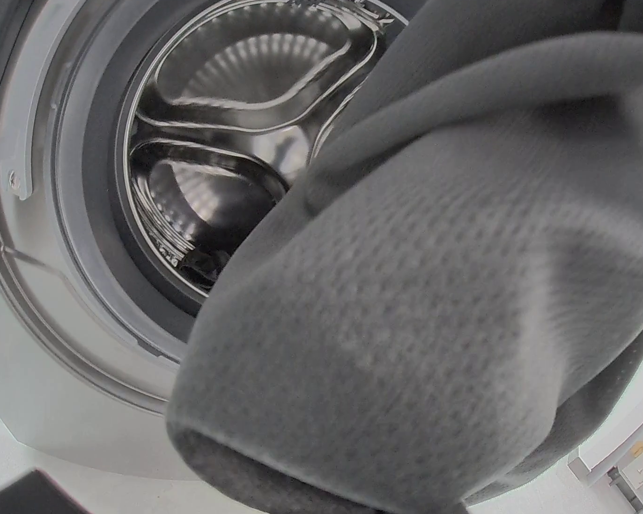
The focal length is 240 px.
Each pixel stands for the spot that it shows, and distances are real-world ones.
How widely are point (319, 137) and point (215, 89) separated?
6.83 inches

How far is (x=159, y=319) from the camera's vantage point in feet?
0.50

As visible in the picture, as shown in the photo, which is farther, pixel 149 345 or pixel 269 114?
pixel 269 114

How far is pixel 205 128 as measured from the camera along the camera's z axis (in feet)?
1.08

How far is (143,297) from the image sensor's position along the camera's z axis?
0.15 m

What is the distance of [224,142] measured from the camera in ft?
1.13

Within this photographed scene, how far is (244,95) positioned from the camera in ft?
1.05

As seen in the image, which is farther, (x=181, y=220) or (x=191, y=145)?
(x=181, y=220)

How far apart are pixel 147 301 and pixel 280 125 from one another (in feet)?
0.99

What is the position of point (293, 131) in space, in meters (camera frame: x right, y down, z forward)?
(-0.047, -0.192, 0.356)

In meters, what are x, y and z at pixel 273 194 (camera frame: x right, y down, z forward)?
(-0.081, -0.105, 0.408)

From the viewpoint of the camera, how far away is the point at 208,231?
1.407 ft

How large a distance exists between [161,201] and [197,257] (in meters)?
0.11

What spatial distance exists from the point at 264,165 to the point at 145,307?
0.956ft

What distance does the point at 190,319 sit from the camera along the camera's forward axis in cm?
19.5

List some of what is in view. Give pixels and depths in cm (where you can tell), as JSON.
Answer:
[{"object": "steel drum", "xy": [215, 133], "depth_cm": 33.6}, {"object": "cloth", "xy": [478, 275]}]

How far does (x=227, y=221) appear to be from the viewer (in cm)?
42.7
